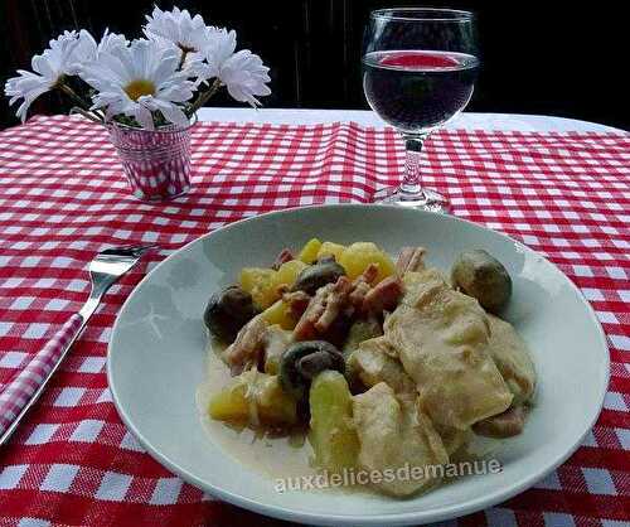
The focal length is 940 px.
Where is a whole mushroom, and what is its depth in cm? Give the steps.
Location: (308, 364)
Opposite edges: (280, 382), (335, 348)
Apparent size = √((335 − 280)² + (382 − 348)²) = 65 px
Physical size ≈ 3.1 cm
Depth = focal length × physical size ÷ apparent size = 940 × 3.1 ÷ 65 = 44.8 cm
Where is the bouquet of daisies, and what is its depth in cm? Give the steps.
Location: (144, 71)
Opposite edges: (8, 81), (265, 66)
Apparent size = √((265 − 8)² + (81 − 66)²) = 257 px
Physical size ≈ 17.8 cm
Depth = focal length × physical size ÷ apparent size = 940 × 17.8 ÷ 257 = 65.1 cm
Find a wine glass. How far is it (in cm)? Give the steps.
Location: (418, 83)
Opposite edges: (411, 204), (423, 8)
Apparent size = √((423 − 411)² + (204 − 8)²) = 196 px
Physical size ≈ 13.9 cm
Depth = focal length × physical size ÷ apparent size = 940 × 13.9 ÷ 196 = 66.7 cm
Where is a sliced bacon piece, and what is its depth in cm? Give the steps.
Location: (323, 309)
Opposite edges: (297, 339), (349, 280)
Apparent size = √((349 − 297)² + (339 − 280)²) = 79 px
Physical size ≈ 4.0 cm
Depth = focal length × physical size ÷ apparent size = 940 × 4.0 ÷ 79 = 47.6 cm
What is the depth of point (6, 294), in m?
0.58
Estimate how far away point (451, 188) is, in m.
0.73
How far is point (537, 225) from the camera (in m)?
0.66
